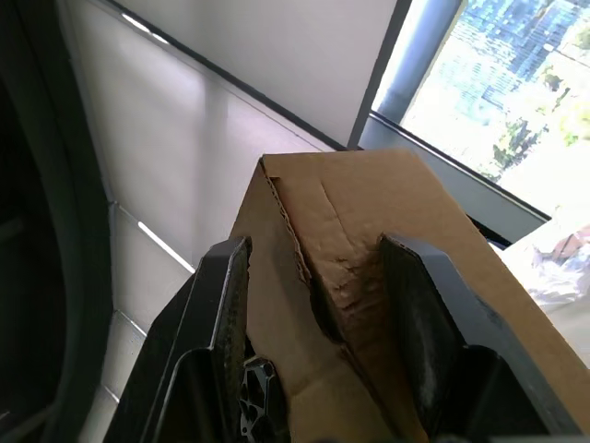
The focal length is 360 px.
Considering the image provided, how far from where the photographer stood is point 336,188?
11.3 cm

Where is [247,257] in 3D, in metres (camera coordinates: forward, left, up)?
(0.095, 0.013, -0.010)

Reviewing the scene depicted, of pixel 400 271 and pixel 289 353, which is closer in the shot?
pixel 400 271

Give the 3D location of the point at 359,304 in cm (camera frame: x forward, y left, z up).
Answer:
(9.1, -1.6, -2.1)

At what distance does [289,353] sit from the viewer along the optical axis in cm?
11.8

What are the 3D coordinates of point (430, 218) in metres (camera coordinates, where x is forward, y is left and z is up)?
(0.122, -0.045, 0.001)

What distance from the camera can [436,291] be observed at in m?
0.07

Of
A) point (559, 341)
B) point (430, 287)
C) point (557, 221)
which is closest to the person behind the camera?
point (430, 287)

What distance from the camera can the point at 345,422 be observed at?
91mm

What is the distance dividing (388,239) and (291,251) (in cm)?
3.0

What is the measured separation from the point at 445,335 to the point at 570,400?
0.194 feet

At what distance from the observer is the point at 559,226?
1.496ft

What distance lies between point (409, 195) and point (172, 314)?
89 millimetres

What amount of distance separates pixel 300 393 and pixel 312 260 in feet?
0.15

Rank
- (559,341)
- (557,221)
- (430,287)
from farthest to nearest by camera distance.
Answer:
(557,221) > (559,341) > (430,287)

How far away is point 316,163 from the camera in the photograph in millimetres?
120

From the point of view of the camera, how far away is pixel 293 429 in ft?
0.39

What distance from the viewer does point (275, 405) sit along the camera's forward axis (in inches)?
5.14

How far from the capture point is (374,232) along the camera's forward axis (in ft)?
0.35

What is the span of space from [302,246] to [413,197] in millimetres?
47

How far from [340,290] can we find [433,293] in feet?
0.10

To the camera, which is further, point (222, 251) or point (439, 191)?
point (439, 191)

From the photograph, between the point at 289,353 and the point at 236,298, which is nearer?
the point at 236,298
